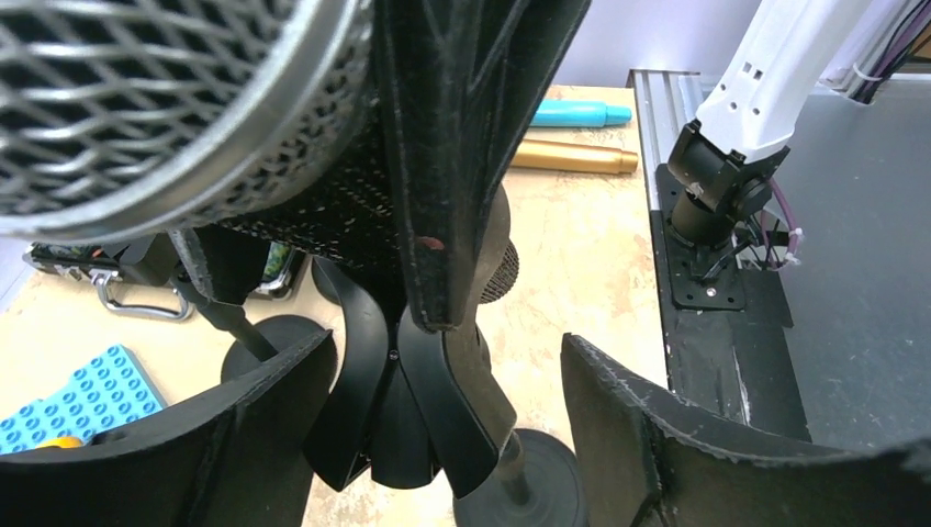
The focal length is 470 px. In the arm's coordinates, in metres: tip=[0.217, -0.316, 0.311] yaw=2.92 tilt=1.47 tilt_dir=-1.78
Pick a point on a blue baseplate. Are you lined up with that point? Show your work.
Blue baseplate: at (108, 395)
Spot straight below the gripper: (485, 505)
Error right in the picture ≈ -0.347 m
Error up in the picture ≈ 0.091 m
Picture right, in the arm's axes = (cos(yaw), sin(yaw)) = (cos(2.92), sin(2.92)) = (-0.976, 0.220)
Picture up, in the arm's axes = (-sin(yaw), cos(yaw)) = (-0.220, -0.976)
Move = error right × picture right + error up × picture up = -0.347 × (-0.976, 0.220) + 0.091 × (-0.220, -0.976) = (0.319, -0.165) m
Goal = tip + move = (0.217, -0.316) + (0.319, -0.165) = (0.536, -0.481) m
Length of the move = √(0.319² + (-0.165)²) = 0.359 m
Lined up (within 0.02 m)? 0.359 ≥ 0.02, so no
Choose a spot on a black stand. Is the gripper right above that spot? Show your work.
Black stand: at (528, 496)
Spot straight below the gripper: (485, 505)
Error right in the picture ≈ 0.036 m
Error up in the picture ≈ 0.006 m
Picture right, in the arm's axes = (cos(yaw), sin(yaw)) = (cos(2.92), sin(2.92)) = (-0.976, 0.220)
Picture up, in the arm's axes = (-sin(yaw), cos(yaw)) = (-0.220, -0.976)
Move = error right × picture right + error up × picture up = 0.036 × (-0.976, 0.220) + 0.006 × (-0.220, -0.976) = (-0.036, 0.002) m
Goal = tip + move = (0.217, -0.316) + (-0.036, 0.002) = (0.181, -0.314) m
Length of the move = √((-0.036)² + 0.002²) = 0.036 m
Lined up (within 0.02 m)? 0.036 ≥ 0.02, so no
